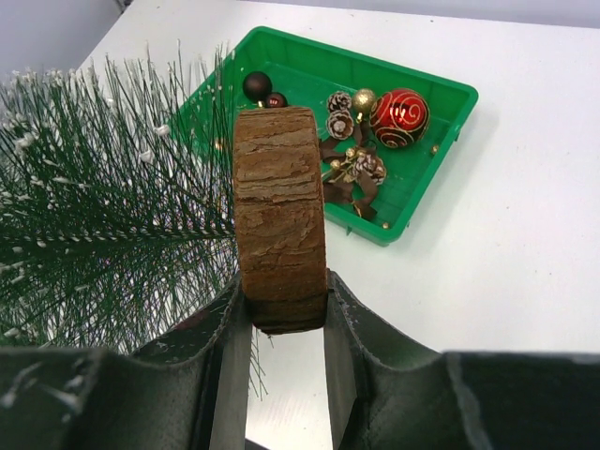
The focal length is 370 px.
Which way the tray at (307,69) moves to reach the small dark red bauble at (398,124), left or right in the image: right.
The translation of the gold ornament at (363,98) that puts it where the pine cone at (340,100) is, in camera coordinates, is 0.032 m left, 0.002 m down and 0.003 m forward.
